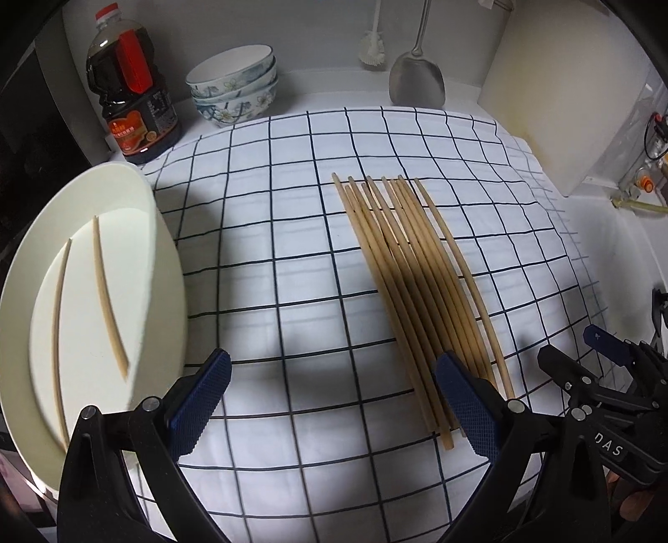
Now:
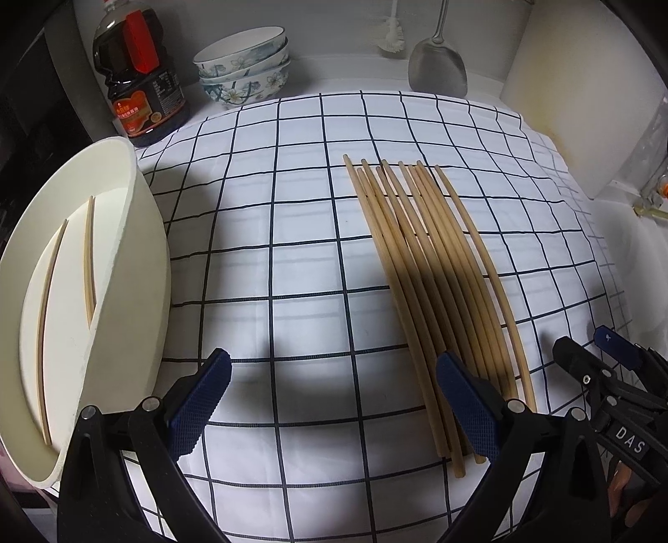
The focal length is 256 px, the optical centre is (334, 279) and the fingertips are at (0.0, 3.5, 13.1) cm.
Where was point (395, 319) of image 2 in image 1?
[385, 318]
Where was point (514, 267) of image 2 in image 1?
[487, 267]
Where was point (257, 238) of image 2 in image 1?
[261, 253]
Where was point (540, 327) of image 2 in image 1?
[513, 319]
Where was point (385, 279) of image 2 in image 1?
[374, 284]
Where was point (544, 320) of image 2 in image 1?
[516, 312]
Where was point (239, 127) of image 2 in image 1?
[233, 146]
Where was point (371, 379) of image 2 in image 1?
[367, 369]
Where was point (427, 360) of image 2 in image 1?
[413, 351]
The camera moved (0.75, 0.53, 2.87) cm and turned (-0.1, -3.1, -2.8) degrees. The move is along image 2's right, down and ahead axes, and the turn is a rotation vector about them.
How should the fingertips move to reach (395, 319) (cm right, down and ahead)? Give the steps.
Same point in image 1: (385, 318)
Lens distortion: small
With the camera's turn undone = (385, 318) rotated by (0.1, 3.1, 2.8) degrees = (398, 321)
Disparity in x = 398 - 395 = 3 px, too small to triangulate
Depth by eye ≈ 15.2 cm
Right of the camera ≈ 3.8 cm
Down from the camera ≈ 2.4 cm
Offset = (right, down, depth) - fingertips = (3.8, 2.4, 15.2) - (0.0, 3.5, 13.1) = (3.8, -1.1, 2.1) cm
Between the fingers? no
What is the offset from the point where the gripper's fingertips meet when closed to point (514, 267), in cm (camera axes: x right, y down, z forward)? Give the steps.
Same point in image 1: (487, 267)
Lens distortion: too large to triangulate
Depth by eye ≈ 17.0 cm
Right of the camera ≈ 14.6 cm
Down from the camera ≈ -0.9 cm
Offset = (right, down, depth) - fingertips = (14.6, -0.9, 17.0) - (0.0, 3.5, 13.1) = (14.6, -4.4, 3.9) cm
Between the fingers? no
